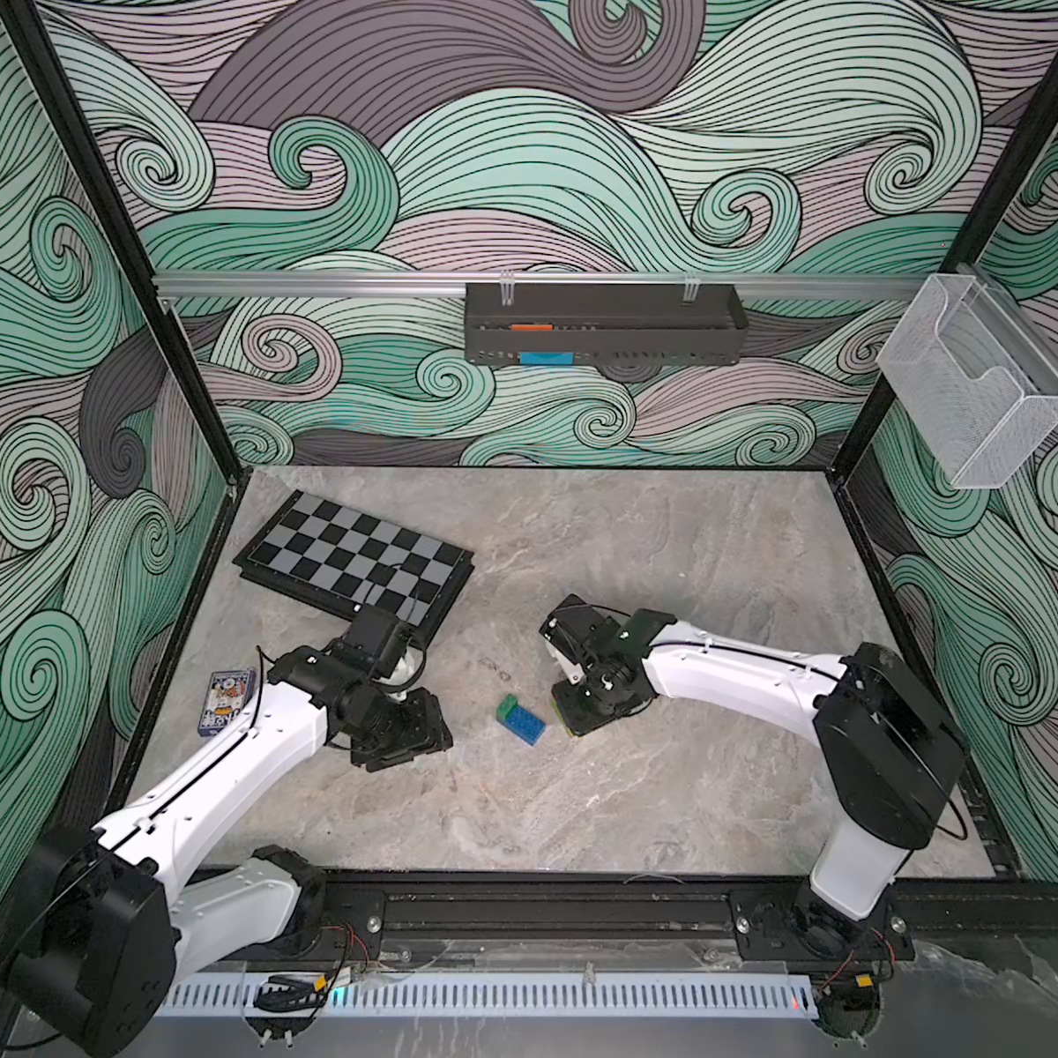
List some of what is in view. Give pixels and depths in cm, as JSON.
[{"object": "black grey chessboard", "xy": [369, 571], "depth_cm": 103.3}, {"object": "black base rail", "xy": [385, 921], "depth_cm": 75.2}]
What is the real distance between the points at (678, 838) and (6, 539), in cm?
87.2
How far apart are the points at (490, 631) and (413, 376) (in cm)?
46.4
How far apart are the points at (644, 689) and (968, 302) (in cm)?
74.1
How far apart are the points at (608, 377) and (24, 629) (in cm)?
91.6
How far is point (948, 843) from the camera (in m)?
0.809
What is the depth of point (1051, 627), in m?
0.807
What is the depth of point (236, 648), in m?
0.994
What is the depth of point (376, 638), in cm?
65.6
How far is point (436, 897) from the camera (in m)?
0.781
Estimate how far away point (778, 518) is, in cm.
116.0
